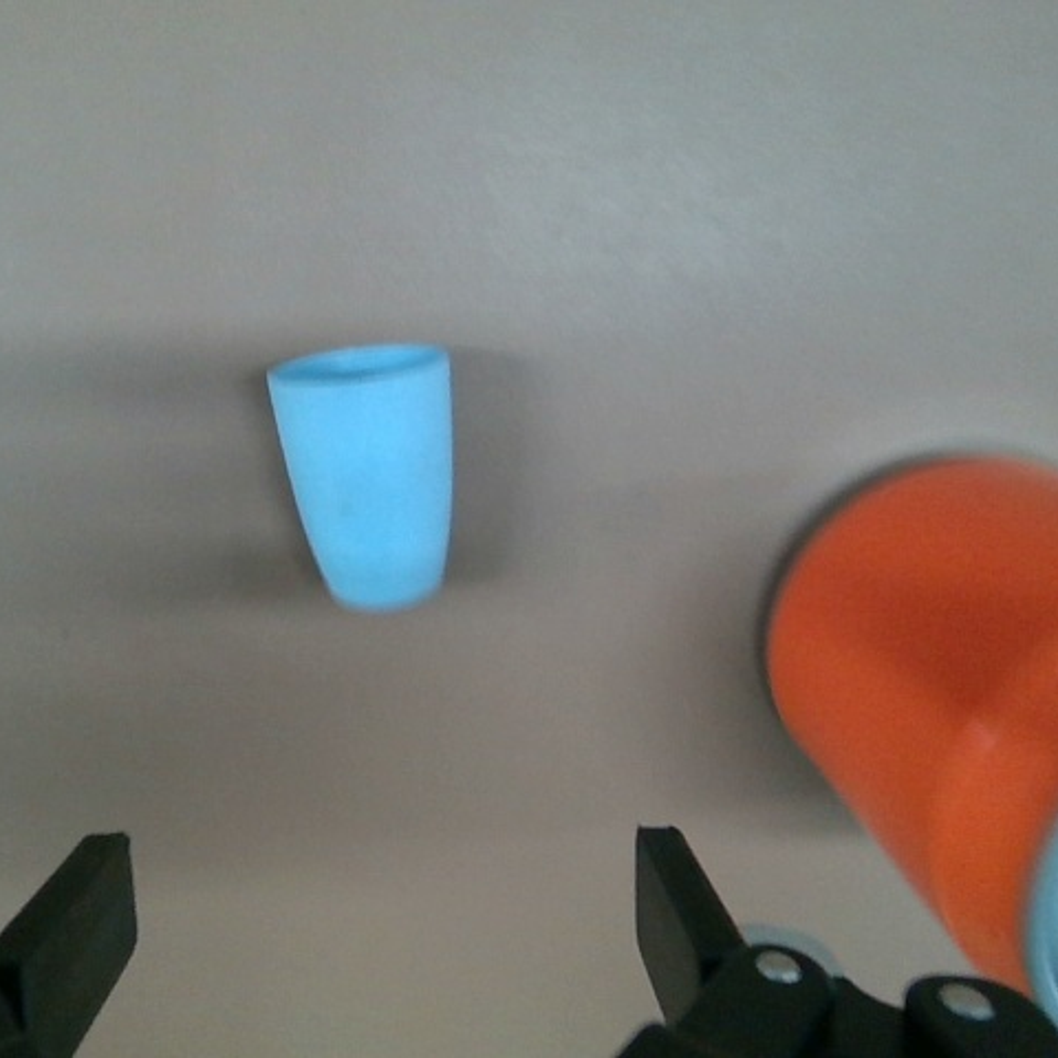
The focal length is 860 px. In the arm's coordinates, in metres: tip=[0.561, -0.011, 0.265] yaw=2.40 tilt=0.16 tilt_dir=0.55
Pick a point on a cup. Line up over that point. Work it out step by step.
Cup: at (366, 472)
Where the gripper would land: (433, 538)
Error right in the image ≈ -0.025 m
Error up in the image ≈ 0.032 m
Image right, in the arm's axes = (cos(yaw), sin(yaw)) = (cos(2.40), sin(2.40)) = (-0.737, 0.675)
Image up, in the arm's axes = (-sin(yaw), cos(yaw)) = (-0.675, -0.737)
Move = error right · image right + error up · image up = -0.025 · (-0.737, 0.675) + 0.032 · (-0.675, -0.737) = (-0.003, -0.040) m
Goal = tip + move = (0.561, -0.011) + (-0.003, -0.040) = (0.558, -0.051) m
Distance to move = √((-0.003)² + (-0.040)²) = 0.040 m
Lined up already (within 0.02 m)? 0.040 ≥ 0.02, so no
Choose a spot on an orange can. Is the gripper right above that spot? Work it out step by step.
Orange can: at (955, 730)
Where the gripper would land: (433, 538)
Error right in the image ≈ 0.175 m
Error up in the image ≈ -0.039 m
Image right, in the arm's axes = (cos(yaw), sin(yaw)) = (cos(2.40), sin(2.40)) = (-0.737, 0.675)
Image up, in the arm's axes = (-sin(yaw), cos(yaw)) = (-0.675, -0.737)
Move = error right · image right + error up · image up = 0.175 · (-0.737, 0.675) + (-0.039) · (-0.675, -0.737) = (-0.103, 0.147) m
Goal = tip + move = (0.561, -0.011) + (-0.103, 0.147) = (0.458, 0.136) m
Distance to move = √((-0.103)² + 0.147²) = 0.179 m
Lined up (within 0.02 m)? 0.179 ≥ 0.02, so no
